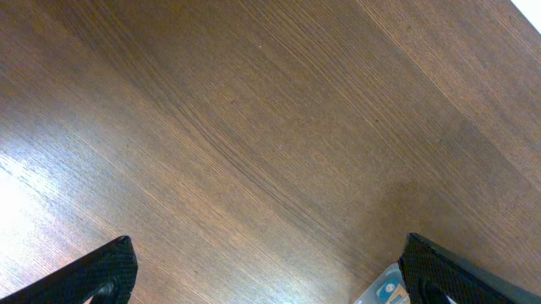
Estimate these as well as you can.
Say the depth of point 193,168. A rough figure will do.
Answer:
It's about 37cm away.
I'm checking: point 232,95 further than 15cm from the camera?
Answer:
yes
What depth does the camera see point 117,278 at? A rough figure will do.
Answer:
I'd estimate 8cm.
